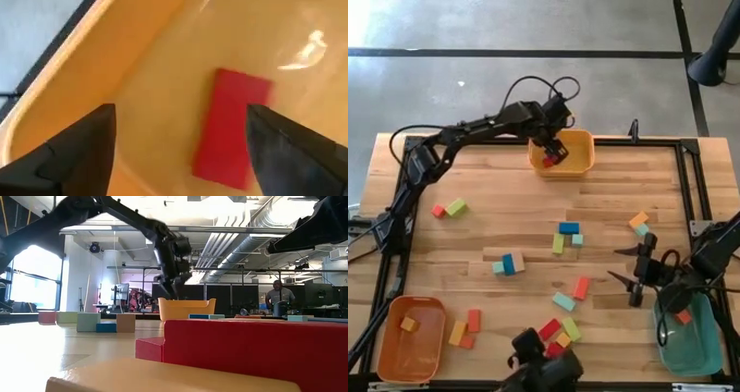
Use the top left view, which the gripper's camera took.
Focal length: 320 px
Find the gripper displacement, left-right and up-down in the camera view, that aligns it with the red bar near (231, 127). Shift it 3.0 cm right and 3.3 cm down.
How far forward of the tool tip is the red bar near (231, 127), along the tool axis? 5.0 cm.
